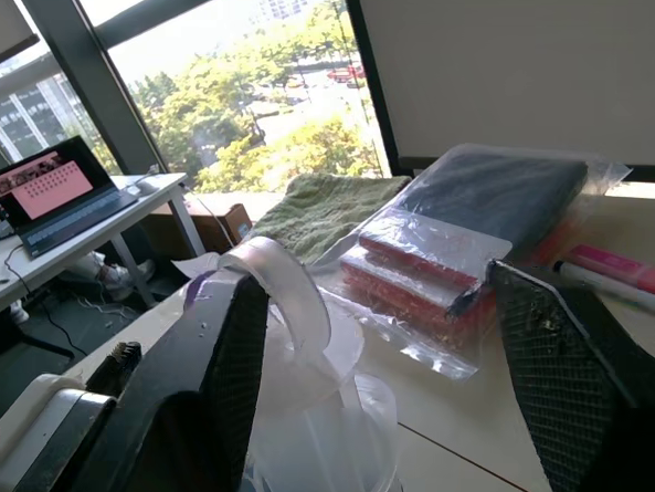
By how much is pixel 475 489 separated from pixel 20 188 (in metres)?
1.469

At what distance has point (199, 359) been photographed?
0.063 m

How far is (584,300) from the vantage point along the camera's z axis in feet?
0.242

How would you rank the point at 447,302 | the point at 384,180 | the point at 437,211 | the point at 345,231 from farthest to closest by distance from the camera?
the point at 384,180
the point at 345,231
the point at 437,211
the point at 447,302

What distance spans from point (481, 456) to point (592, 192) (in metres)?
0.339

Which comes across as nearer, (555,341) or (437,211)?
(555,341)

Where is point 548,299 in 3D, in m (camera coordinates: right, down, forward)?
(0.038, 0.009, 0.077)

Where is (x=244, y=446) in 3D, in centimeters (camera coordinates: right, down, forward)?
(-1.4, 3.4, 7.4)

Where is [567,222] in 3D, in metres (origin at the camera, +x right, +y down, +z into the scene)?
(0.258, -0.025, 0.479)

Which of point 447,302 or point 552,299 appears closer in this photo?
point 552,299

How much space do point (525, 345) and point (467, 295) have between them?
330 mm

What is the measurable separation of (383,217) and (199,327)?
1.504 ft

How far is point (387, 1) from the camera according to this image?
852 millimetres

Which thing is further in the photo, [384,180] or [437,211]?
[384,180]

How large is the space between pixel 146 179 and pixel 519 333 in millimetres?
1542

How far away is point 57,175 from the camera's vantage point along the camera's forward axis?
1335mm

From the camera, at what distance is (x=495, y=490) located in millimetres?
298

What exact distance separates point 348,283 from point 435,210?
5.09 inches

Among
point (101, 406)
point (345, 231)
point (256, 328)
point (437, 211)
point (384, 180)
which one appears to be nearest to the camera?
point (101, 406)

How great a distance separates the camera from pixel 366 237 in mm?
500

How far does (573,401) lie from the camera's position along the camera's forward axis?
6.8 centimetres

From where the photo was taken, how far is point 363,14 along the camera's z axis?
2.971ft

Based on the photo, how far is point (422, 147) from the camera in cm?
99.4
